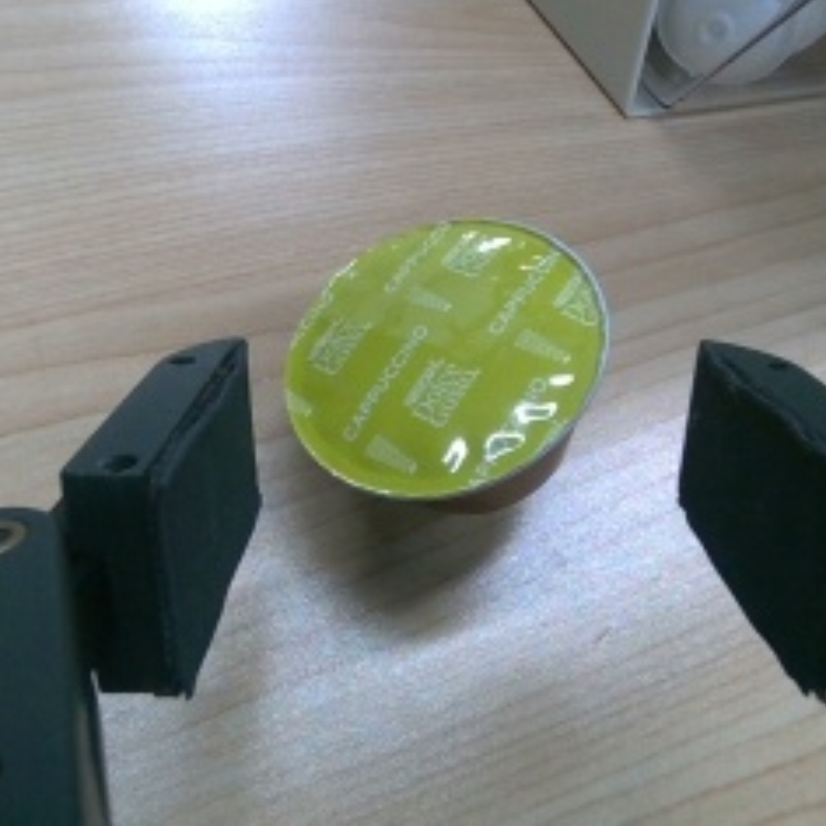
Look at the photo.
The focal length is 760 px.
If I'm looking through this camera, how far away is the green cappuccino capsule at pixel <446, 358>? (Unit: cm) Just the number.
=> 11.8
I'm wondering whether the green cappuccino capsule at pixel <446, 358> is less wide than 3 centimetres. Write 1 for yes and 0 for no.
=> 0
